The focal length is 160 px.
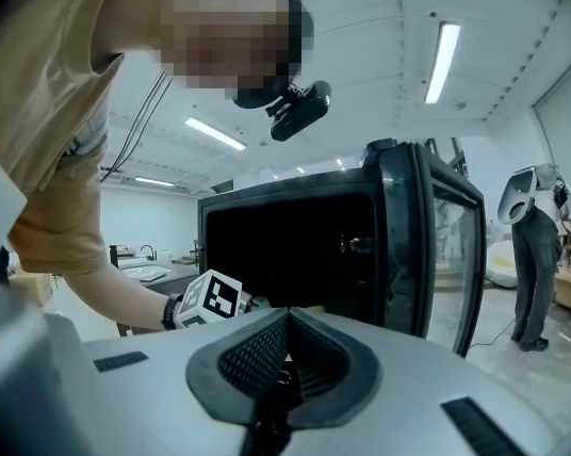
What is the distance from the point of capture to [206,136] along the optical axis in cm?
287.5

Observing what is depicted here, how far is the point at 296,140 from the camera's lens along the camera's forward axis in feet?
10.837

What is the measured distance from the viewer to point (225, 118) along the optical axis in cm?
242.4

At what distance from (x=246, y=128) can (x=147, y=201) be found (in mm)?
4550

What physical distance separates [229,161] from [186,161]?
116.4 cm

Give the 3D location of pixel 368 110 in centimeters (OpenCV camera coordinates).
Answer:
(139.9, -202.5, 221.7)

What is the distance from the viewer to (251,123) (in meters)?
2.631

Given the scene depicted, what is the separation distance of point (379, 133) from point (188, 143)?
408.0cm

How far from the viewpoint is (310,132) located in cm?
302.7

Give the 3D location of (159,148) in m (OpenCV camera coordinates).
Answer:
(-2.870, -1.798, 2.925)

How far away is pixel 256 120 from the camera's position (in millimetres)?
2577

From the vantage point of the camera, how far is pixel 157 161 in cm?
346.7

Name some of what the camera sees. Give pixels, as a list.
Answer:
- fridge [294, 246]

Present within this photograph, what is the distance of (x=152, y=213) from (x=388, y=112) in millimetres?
7093

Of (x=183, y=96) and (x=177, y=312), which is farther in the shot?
(x=183, y=96)

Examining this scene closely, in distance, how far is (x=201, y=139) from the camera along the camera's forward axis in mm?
2924

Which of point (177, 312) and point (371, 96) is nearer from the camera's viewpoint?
point (177, 312)

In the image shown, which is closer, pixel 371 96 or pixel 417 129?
pixel 371 96
